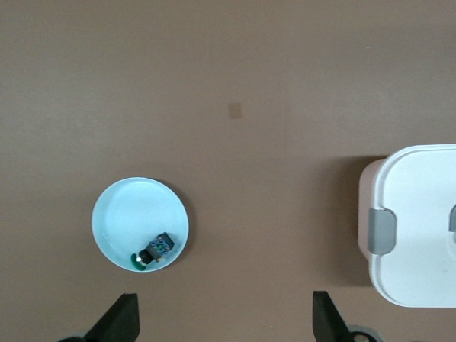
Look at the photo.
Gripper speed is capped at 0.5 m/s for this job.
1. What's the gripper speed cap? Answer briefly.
0.5 m/s
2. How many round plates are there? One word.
One
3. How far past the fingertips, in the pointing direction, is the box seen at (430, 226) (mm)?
247
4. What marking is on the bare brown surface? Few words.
A small, faint darker square
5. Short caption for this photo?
Plate and lidded container on brown surface
